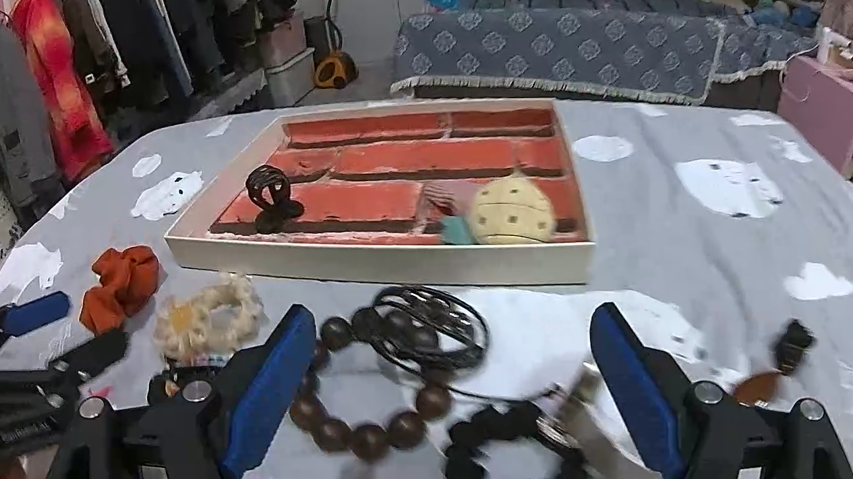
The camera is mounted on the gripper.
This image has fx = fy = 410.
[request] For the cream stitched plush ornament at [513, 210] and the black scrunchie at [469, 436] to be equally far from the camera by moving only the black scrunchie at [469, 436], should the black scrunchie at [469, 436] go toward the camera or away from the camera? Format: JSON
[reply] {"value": "away from the camera"}
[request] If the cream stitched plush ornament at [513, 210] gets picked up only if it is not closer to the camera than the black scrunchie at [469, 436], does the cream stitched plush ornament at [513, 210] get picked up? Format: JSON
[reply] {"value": "yes"}
